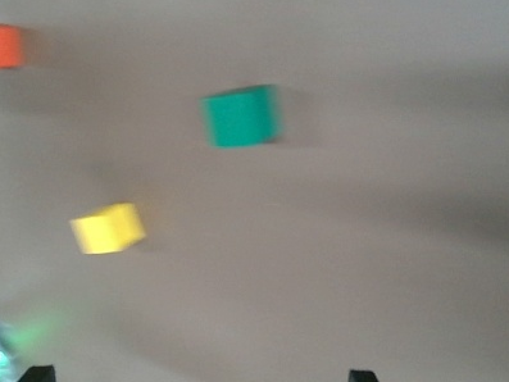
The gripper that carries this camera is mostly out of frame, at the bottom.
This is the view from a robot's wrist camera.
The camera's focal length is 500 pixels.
Would the hand remain short of the green block at pixel (240, 117) following a 47cm forward move along its axis? Yes or no? no
The green block at pixel (240, 117): how far above or below the gripper axis, as the wrist camera sees it? up 10.1cm
Lateral offset, tool tip to the green block at pixel (240, 117)? right 1.5cm
